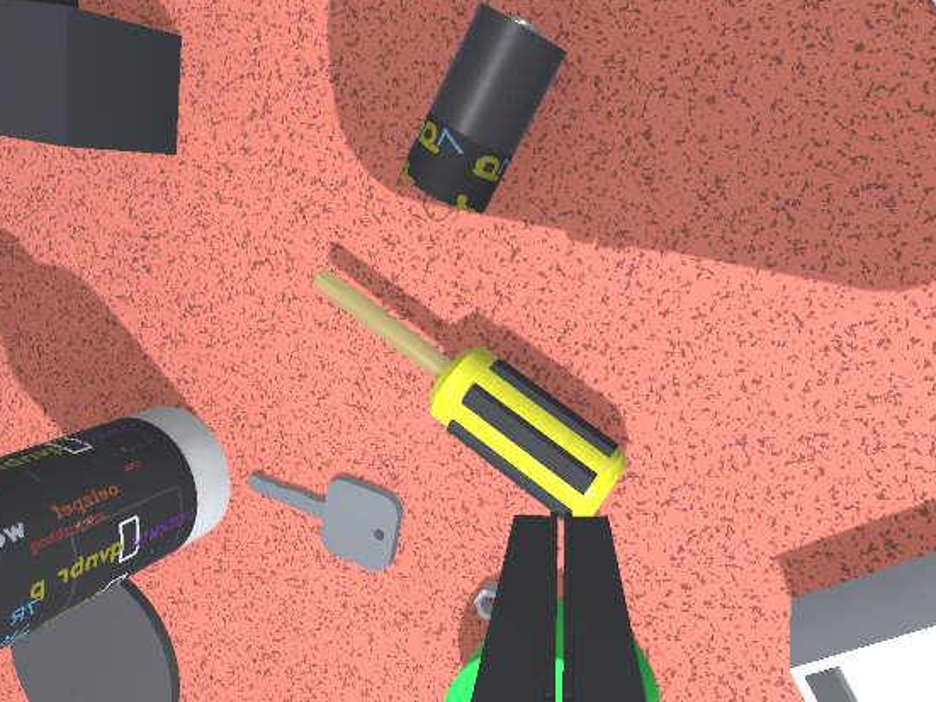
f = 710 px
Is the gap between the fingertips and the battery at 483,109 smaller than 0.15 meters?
yep
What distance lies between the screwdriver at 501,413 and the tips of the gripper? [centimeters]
8.1 centimeters
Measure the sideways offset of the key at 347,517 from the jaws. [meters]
left 0.073 meters
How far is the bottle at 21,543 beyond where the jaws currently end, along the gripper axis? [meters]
0.060 meters
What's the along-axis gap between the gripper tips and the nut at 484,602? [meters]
0.082 meters
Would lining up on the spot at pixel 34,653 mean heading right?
nope
